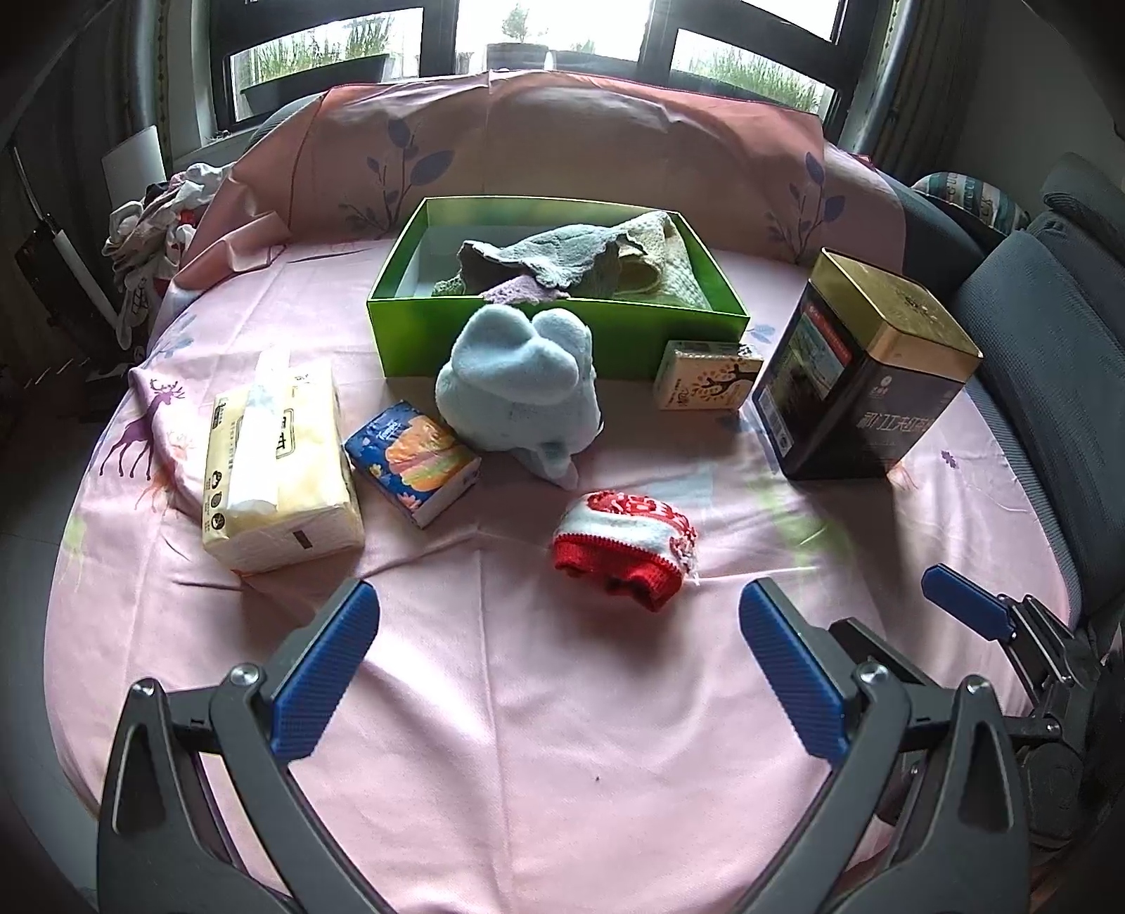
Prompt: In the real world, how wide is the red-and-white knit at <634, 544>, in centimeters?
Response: around 7.1cm

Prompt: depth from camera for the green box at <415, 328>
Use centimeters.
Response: around 27.2cm

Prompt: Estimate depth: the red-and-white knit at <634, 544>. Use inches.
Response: around 7.9in

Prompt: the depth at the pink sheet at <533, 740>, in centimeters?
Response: around 17.2cm

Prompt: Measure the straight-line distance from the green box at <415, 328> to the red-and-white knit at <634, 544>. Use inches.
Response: around 7.9in

